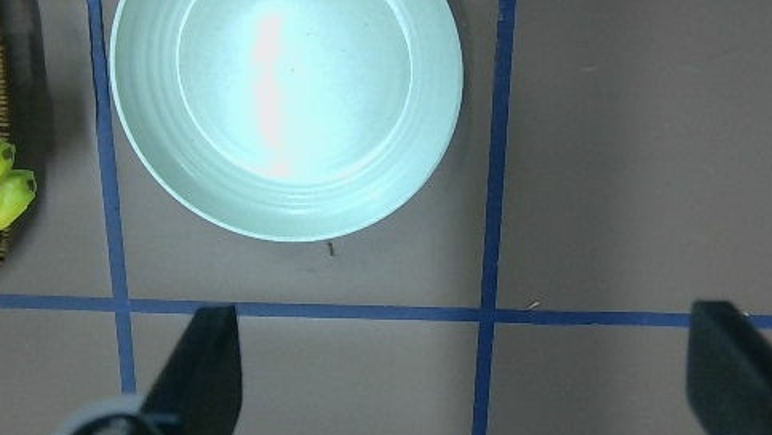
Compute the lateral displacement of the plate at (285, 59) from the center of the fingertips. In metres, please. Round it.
0.09 metres left to line up with the plate at (285, 59).

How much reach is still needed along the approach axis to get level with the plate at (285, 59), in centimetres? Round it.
Around 28 centimetres forward.

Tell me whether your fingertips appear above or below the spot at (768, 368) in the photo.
The fingertips appear above the spot at (768, 368) in the photo.

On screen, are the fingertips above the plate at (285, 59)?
No.

